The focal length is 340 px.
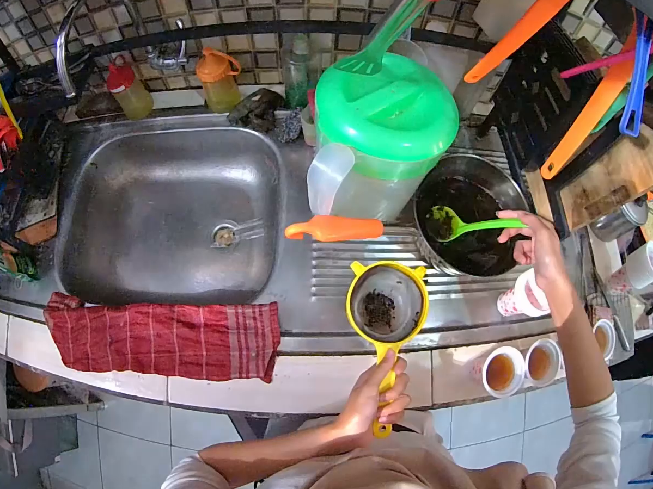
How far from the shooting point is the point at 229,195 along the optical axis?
69.0 centimetres

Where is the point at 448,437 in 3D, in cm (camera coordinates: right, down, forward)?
(53.4, 85.3, 122.4)

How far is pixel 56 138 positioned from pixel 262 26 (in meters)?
0.527

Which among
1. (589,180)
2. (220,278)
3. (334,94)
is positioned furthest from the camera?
(220,278)

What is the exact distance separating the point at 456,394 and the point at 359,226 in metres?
0.315

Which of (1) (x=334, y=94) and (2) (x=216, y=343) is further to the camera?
(2) (x=216, y=343)

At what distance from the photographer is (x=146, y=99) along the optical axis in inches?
22.94

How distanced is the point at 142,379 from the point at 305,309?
0.287 m

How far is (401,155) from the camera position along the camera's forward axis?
335 mm

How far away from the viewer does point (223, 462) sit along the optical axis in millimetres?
332

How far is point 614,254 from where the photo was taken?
21.84 inches

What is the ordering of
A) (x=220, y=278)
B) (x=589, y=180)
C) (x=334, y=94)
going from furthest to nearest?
(x=220, y=278) → (x=589, y=180) → (x=334, y=94)

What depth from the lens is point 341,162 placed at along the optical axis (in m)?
0.299

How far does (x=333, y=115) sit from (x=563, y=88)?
1.035ft

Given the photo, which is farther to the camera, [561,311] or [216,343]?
[216,343]

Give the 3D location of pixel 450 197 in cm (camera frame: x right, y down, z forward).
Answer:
(20.2, -7.4, 51.8)

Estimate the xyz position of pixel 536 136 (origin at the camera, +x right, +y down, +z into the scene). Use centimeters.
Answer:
(31.1, -15.5, 40.5)

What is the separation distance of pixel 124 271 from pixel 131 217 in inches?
5.08

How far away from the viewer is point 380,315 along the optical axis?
429 millimetres

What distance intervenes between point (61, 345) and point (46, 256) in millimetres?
193

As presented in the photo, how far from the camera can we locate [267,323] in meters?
0.477

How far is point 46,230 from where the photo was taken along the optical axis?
49.8cm
